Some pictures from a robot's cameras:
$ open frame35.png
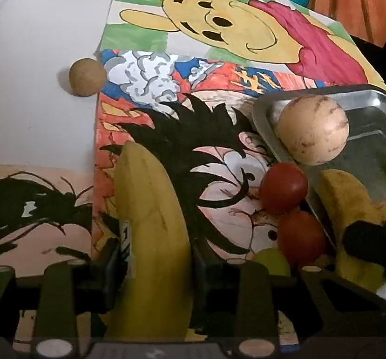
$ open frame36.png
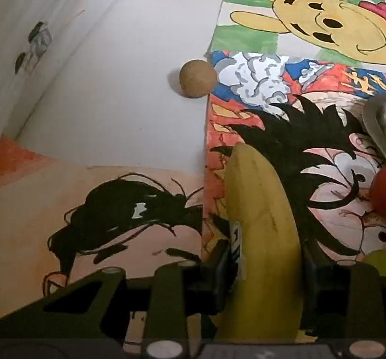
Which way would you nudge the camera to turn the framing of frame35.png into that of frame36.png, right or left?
left
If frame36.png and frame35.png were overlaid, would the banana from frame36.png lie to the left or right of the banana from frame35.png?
right
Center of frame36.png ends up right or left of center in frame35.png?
left
